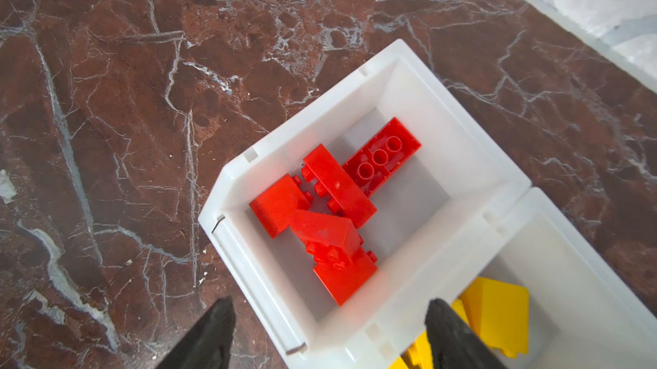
<question>left or right to line up w/ the red lego at pixel (393, 145)?</question>
<answer>My answer: right.</answer>
<question>What's the camera depth reading for the red lego at pixel (393, 145)? Give it in mm.</question>
<answer>That's 228 mm.</answer>
